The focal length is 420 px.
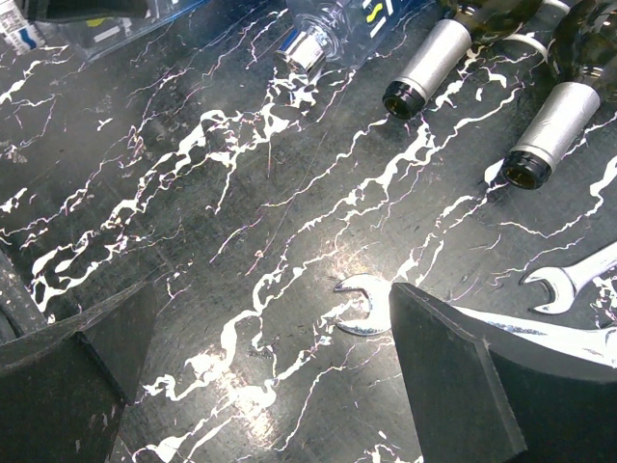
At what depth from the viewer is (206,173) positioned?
33.6 cm

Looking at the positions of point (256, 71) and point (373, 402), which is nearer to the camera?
point (373, 402)

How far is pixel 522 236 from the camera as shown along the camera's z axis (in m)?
0.31

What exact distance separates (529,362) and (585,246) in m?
0.28

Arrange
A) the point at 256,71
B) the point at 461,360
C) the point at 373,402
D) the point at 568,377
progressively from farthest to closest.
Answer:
the point at 256,71 → the point at 373,402 → the point at 461,360 → the point at 568,377

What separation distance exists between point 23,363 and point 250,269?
0.24 m

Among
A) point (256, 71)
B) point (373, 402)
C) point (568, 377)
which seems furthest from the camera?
point (256, 71)

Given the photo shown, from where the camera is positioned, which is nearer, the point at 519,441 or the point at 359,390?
the point at 519,441

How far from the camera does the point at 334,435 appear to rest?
0.930 feet

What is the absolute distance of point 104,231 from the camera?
328mm

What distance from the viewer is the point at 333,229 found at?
319mm

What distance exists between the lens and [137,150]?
1.128ft

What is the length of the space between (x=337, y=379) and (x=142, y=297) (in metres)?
0.19

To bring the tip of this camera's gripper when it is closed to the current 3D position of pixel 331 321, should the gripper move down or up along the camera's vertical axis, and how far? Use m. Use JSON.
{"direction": "down", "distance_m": 0.044}

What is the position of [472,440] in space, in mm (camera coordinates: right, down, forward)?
(34, 44, 89)

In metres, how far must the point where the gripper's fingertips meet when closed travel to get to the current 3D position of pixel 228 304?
0.17

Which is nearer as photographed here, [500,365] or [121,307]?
[500,365]

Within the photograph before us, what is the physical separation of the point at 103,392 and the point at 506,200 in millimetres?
300

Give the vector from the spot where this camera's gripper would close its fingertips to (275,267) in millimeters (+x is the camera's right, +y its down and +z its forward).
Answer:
(-12, 7, 165)

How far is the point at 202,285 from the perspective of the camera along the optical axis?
313 mm

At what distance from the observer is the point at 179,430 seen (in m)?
0.29

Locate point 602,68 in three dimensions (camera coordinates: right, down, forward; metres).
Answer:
(0.186, -0.103, 0.279)

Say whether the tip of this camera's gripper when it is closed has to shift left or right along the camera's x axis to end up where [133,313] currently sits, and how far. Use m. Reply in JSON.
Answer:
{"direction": "left", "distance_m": 0.040}

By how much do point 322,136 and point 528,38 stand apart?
0.17 metres

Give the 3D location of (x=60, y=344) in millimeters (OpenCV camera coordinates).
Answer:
(-52, 24, 83)

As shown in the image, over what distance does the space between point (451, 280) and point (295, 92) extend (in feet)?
0.64

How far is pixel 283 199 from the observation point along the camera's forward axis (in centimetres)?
32.7
